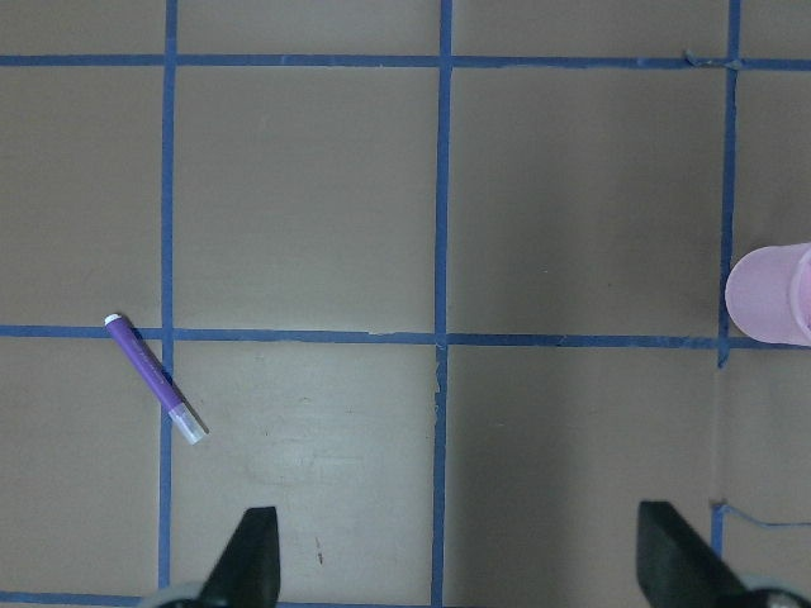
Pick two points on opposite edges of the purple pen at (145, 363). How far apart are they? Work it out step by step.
True span: about 13.4 cm
Endpoints: (111, 315), (199, 439)
Span in the image = sqrt((199 - 111)^2 + (439 - 315)^2) = 152 px
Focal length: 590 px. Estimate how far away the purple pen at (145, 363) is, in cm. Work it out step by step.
Distance from the camera = focal length * true span / span in the image = 590 * 13.4 / 152 = 52.0 cm
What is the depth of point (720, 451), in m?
0.507
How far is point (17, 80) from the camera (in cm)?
51.9
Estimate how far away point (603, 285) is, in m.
0.508
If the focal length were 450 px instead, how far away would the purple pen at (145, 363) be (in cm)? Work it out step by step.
Distance from the camera = focal length * true span / span in the image = 450 * 13.4 / 152 = 39.7 cm
